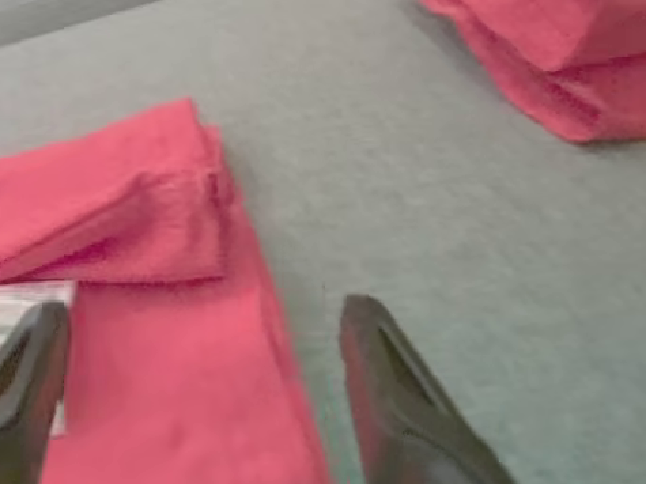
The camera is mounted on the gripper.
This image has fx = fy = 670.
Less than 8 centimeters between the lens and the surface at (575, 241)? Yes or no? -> No.
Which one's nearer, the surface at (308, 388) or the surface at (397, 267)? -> The surface at (308, 388) is closer.
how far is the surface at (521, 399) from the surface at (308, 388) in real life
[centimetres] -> I get 4.9 centimeters.
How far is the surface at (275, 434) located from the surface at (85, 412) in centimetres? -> roughly 4.9 centimeters
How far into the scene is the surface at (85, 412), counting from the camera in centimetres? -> Roughly 15.6 centimeters.
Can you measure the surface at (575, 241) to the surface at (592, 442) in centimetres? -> Best guess: 6.1 centimeters.
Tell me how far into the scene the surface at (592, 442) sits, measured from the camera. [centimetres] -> Its depth is about 15.6 centimeters.
